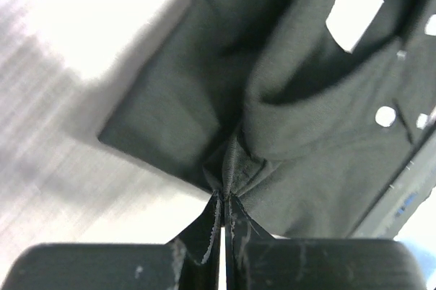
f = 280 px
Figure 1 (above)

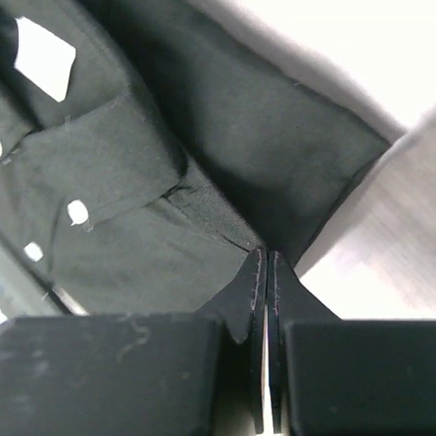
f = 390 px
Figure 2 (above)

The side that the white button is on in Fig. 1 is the right.
